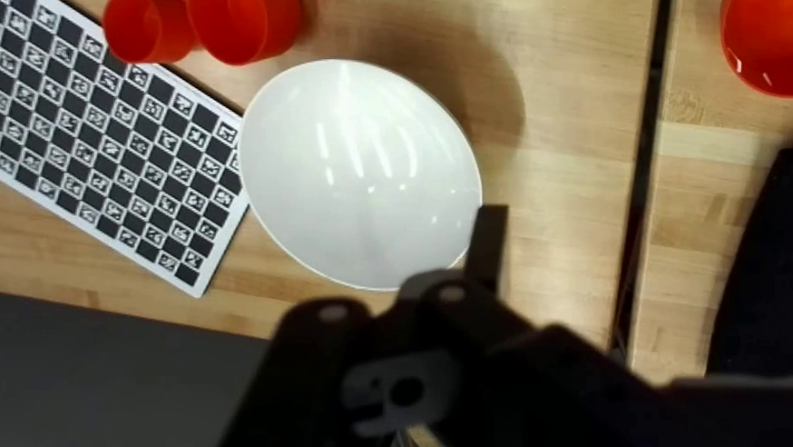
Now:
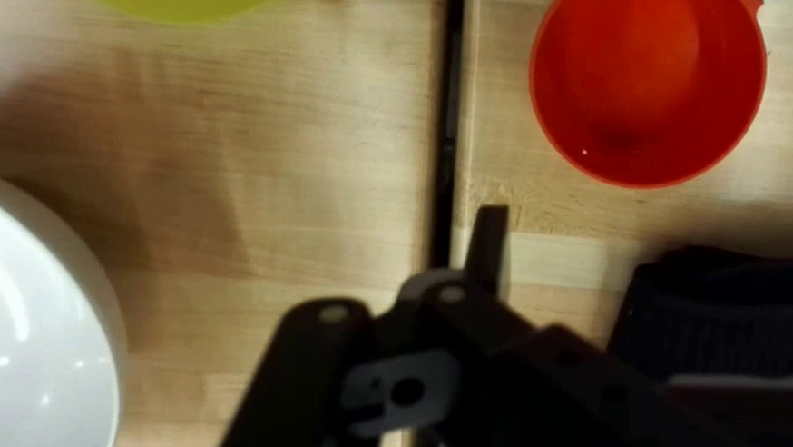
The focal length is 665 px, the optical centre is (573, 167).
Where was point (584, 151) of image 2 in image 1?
[748, 73]
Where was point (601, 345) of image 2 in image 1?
[750, 203]
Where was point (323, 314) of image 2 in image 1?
on the gripper
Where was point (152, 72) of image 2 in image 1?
[482, 20]
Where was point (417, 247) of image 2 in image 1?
[633, 133]
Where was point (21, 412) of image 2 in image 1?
[407, 219]
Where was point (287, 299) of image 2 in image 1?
[550, 162]
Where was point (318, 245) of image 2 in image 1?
[572, 130]
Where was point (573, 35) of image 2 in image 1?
out of view
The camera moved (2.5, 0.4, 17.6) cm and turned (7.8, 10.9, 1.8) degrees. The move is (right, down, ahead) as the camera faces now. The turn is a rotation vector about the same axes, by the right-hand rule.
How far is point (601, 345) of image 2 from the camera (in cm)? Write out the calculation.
In image 1: (750, 203)
Lens distortion: small
Corrected for the turn = (750, 203) rotated by (-7.8, -10.9, -1.8) degrees = (624, 289)
Disparity in y = 289 − 345 = -56 px
Pixels from centre = 289 − 167 = 122 px
Depth = (focal length × move down − pixels from centre × move ahead) ÷ disparity = (665 × 0.4 − 122 × 17.6) ÷ (-56) = (266 − 2147.2) ÷ (-56) = -1881.2 ÷ (-56) = 33.6 cm
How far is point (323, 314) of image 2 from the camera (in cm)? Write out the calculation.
In image 1: it moves with the camera, so can't triangulate
Depth ≈ 10.4 cm
